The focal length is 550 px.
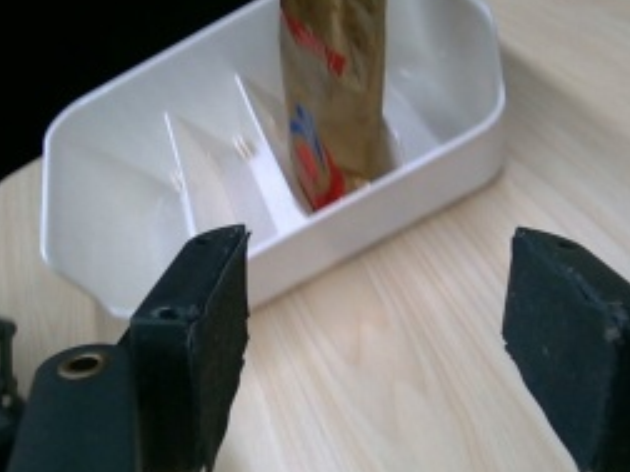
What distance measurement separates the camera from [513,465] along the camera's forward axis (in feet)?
0.698

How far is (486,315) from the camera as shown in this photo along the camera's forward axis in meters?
0.253

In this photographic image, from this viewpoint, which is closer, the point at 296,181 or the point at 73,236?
the point at 73,236

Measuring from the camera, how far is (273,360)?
0.931 feet

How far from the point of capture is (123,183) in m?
0.360

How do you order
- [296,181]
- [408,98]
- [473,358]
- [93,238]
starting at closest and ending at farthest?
[473,358] < [93,238] < [296,181] < [408,98]

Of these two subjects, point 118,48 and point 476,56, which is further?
point 118,48

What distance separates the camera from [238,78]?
33.5cm

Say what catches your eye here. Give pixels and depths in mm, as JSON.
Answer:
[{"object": "tray", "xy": [106, 176], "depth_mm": 348}, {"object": "bag", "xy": [333, 63], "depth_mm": 247}]

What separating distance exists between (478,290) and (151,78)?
0.226 m

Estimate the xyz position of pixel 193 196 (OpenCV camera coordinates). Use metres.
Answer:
(-0.067, -0.022, 0.300)

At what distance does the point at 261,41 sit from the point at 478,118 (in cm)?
13.9

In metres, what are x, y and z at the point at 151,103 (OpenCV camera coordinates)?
(-0.102, -0.083, 0.338)

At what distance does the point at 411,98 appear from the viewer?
0.359 m

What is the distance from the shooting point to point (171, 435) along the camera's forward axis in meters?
0.074

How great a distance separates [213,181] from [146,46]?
31.70 inches

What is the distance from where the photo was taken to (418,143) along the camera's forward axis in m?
0.336

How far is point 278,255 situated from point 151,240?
128 millimetres
